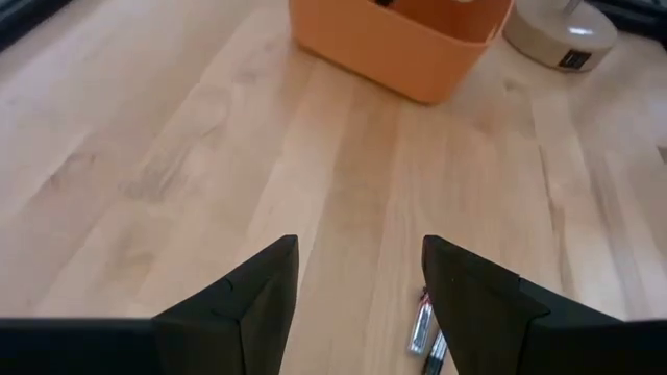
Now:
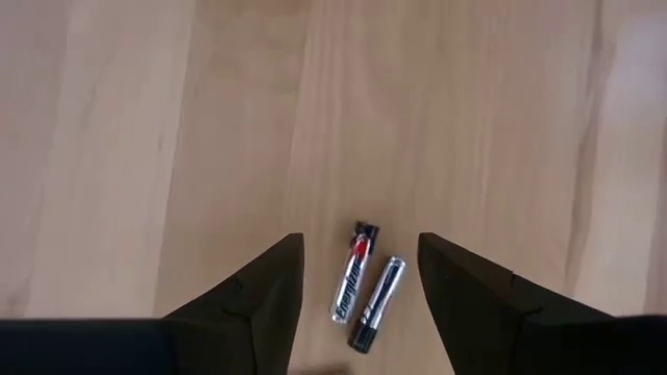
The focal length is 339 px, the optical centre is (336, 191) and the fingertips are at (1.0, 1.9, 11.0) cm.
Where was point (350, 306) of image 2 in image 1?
[423, 340]
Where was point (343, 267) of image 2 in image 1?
[416, 316]
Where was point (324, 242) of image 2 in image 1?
[402, 306]
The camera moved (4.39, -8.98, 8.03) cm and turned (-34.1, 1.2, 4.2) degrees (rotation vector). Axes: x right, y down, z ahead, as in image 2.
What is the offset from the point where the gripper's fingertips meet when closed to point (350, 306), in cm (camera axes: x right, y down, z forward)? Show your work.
In image 1: (423, 340)
Lens distortion: small
With the camera's turn undone = (423, 340) rotated by (34.1, -1.2, -4.2) degrees = (413, 123)
Parallax in y = 123 - 306 = -183 px
Pixels from centre = 123 - 191 = -68 px
Depth = (focal length * move down - pixels from centre * move ahead) / parallax = (339 * (-8.98) - (-68) * 8.03) / (-183) = (-3044.22 - (-546.04)) / (-183) = -2498.18 / (-183) = 13.7 cm
Right of the camera = (x - centre x) * depth / focal length = (350 - 336) * 13.7 / 339 = 0.6 cm
Down from the camera = (y - centre y) * depth / focal length = (306 - 191) * 13.7 / 339 = 4.6 cm
From the fingertips = (right, down, depth) - fingertips = (0.6, 4.6, 13.7) - (1.0, 1.9, 11.0) = (-0.4, 2.7, 2.7) cm
Would closing now pinch that exact spot? no
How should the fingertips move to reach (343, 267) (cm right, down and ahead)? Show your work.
In image 1: (416, 316)
Lens distortion: small
With the camera's turn undone = (416, 316) rotated by (34.1, -1.2, -4.2) degrees = (407, 102)
Parallax in y = 102 - 267 = -165 px
Pixels from centre = 102 - 191 = -89 px
Depth = (focal length * move down - pixels from centre * move ahead) / parallax = (339 * (-8.98) - (-89) * 8.03) / (-165) = (-3044.22 - (-714.67)) / (-165) = -2329.55 / (-165) = 14.1 cm
Right of the camera = (x - centre x) * depth / focal length = (343 - 336) * 14.1 / 339 = 0.3 cm
Down from the camera = (y - centre y) * depth / focal length = (267 - 191) * 14.1 / 339 = 3.2 cm
From the fingertips = (right, down, depth) - fingertips = (0.3, 3.2, 14.1) - (1.0, 1.9, 11.0) = (-0.7, 1.3, 3.1) cm
Would closing now pinch that exact spot? no
